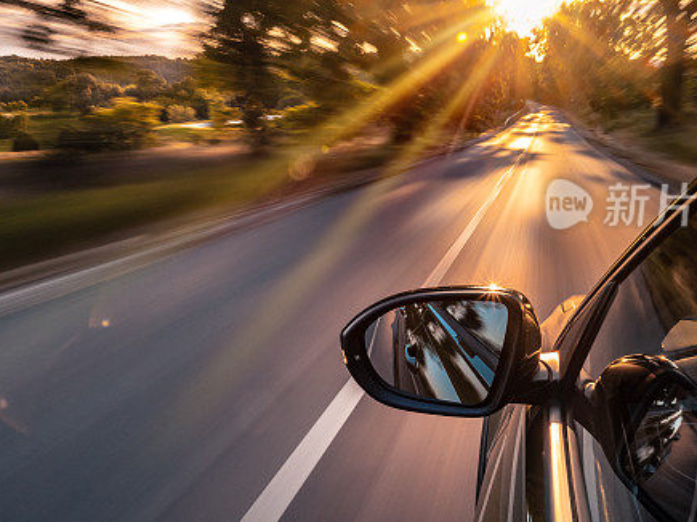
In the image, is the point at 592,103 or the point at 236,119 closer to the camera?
the point at 236,119

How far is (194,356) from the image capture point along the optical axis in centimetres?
340

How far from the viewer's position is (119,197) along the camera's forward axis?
8.39 m

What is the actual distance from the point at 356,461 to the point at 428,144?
2308 centimetres

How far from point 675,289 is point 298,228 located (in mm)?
6198

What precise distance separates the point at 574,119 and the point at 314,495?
62.4 meters

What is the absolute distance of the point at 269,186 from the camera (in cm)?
1077

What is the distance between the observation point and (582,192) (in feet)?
34.5

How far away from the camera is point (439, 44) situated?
2233cm

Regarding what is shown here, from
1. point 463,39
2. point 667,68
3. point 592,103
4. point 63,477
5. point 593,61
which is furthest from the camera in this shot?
point 592,103

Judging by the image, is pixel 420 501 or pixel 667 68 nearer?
pixel 420 501

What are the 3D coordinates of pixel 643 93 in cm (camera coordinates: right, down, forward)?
(1390, -837, 2600)

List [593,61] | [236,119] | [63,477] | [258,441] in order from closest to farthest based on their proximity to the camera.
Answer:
[63,477], [258,441], [236,119], [593,61]

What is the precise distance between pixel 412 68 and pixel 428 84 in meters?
3.49

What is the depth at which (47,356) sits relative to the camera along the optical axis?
10.6ft

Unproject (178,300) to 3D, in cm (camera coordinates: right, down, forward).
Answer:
(-160, 35, 439)

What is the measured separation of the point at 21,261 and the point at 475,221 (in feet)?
20.8

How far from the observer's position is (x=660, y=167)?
1378cm

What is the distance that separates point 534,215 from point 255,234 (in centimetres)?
448

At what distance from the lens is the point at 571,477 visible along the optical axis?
1.11 metres

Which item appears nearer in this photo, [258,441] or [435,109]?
[258,441]

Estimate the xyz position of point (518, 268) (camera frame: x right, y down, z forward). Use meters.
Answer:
(1.74, 0.02, 5.72)

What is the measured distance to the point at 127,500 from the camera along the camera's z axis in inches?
83.5
